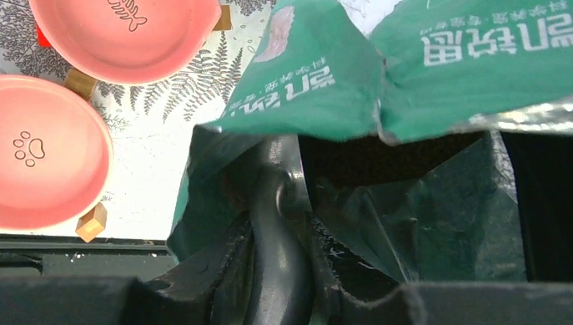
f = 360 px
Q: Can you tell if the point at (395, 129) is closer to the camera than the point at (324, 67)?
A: Yes.
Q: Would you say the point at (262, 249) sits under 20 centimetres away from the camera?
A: Yes.
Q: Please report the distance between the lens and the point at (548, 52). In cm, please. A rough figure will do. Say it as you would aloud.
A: Ten centimetres.
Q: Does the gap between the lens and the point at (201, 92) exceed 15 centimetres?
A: Yes.
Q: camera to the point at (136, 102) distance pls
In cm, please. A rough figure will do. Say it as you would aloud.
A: Thirty-four centimetres.
